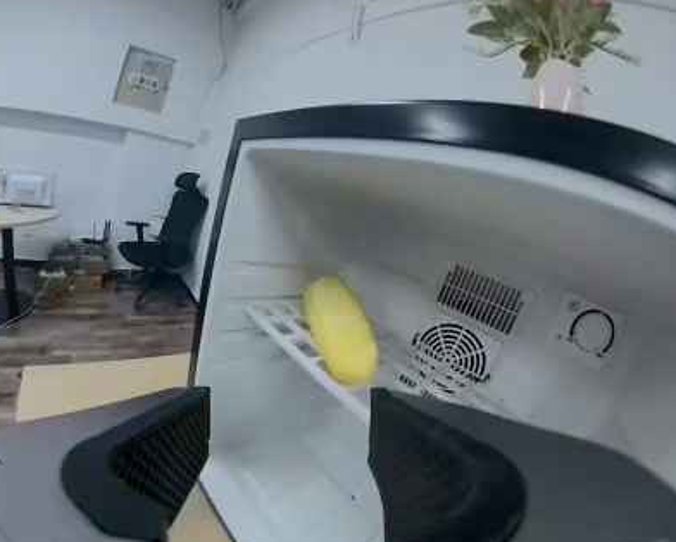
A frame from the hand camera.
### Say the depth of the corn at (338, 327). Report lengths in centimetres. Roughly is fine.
20 cm.

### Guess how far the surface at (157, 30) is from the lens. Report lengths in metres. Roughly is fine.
1.47 m.

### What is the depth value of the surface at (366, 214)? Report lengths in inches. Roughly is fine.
13 in.

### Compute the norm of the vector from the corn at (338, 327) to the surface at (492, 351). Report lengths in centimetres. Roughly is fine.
18 cm.

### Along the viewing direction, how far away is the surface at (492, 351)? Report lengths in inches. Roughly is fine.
10 in.

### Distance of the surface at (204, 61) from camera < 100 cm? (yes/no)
No.

